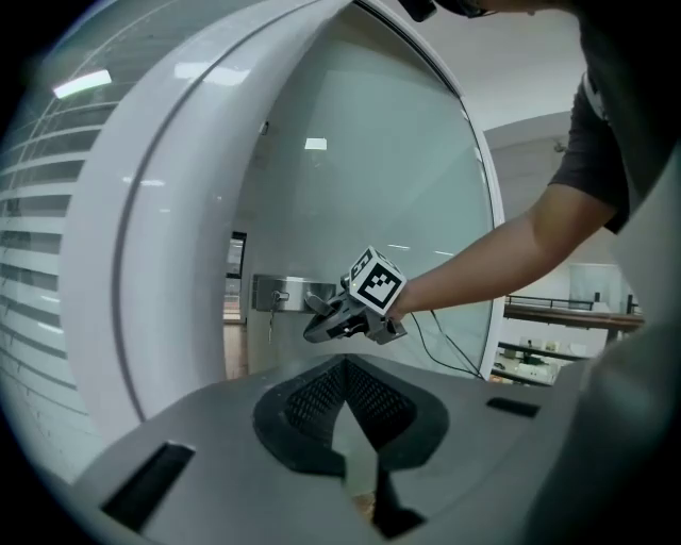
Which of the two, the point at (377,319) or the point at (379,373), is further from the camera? My answer is the point at (377,319).
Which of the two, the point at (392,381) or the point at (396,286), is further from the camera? My answer is the point at (396,286).
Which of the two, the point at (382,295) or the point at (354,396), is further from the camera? My answer is the point at (382,295).
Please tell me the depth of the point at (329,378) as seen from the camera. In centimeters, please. It's about 8 cm away.
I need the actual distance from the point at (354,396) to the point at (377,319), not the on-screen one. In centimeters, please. Estimated: 16 cm.
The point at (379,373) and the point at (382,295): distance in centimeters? It comes to 15 cm.
